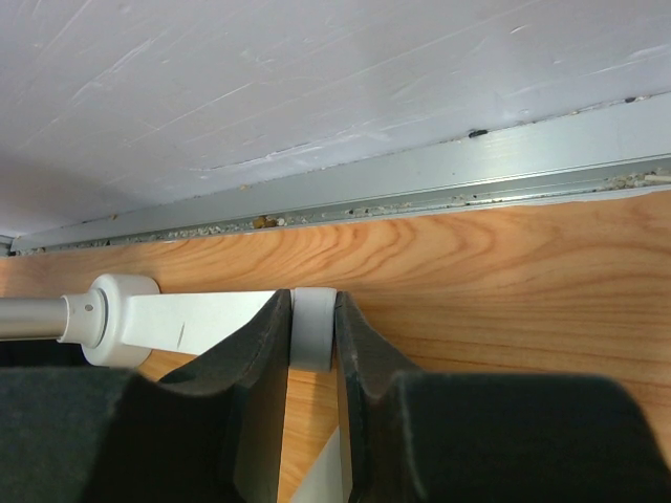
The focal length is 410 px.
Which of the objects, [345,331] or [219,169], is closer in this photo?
[345,331]

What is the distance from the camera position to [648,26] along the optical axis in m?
0.10

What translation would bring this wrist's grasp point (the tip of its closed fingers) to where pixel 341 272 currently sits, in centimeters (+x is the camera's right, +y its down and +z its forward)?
(1.0, -1.0, 1.8)

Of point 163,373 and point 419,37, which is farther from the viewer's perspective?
point 163,373

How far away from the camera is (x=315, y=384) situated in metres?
0.16

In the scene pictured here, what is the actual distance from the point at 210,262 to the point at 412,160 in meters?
0.13

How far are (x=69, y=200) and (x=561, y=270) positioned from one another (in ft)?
1.30

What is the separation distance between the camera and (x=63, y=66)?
157mm

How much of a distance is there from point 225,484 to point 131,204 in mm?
333

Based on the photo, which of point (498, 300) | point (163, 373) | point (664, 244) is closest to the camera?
point (664, 244)

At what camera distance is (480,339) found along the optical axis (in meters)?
0.12

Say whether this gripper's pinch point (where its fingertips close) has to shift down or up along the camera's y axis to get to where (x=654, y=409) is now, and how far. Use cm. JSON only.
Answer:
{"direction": "down", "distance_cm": 1.8}

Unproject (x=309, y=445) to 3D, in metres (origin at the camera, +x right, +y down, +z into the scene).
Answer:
(-0.009, 0.077, 0.158)

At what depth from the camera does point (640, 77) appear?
12.1cm

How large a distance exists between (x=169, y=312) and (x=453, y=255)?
14.8cm

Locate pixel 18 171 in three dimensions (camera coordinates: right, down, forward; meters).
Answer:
(-0.230, -0.057, 0.295)

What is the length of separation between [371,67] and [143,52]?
0.264 ft

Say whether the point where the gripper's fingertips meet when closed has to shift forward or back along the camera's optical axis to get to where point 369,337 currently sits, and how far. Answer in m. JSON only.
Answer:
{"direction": "back", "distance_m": 0.050}

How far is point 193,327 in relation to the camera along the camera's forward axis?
0.635 ft

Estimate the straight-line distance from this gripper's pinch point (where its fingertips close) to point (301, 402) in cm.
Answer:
4.7

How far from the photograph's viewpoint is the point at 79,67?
0.16m

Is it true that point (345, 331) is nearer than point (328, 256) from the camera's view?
Yes

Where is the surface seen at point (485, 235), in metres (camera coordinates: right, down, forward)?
(0.050, -0.004, 0.132)

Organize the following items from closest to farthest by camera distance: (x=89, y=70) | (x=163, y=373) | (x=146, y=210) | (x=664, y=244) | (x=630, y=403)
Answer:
(x=630, y=403)
(x=664, y=244)
(x=89, y=70)
(x=163, y=373)
(x=146, y=210)

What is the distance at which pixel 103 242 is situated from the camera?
0.41m

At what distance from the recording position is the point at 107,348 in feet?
0.76

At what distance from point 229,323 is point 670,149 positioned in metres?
0.17
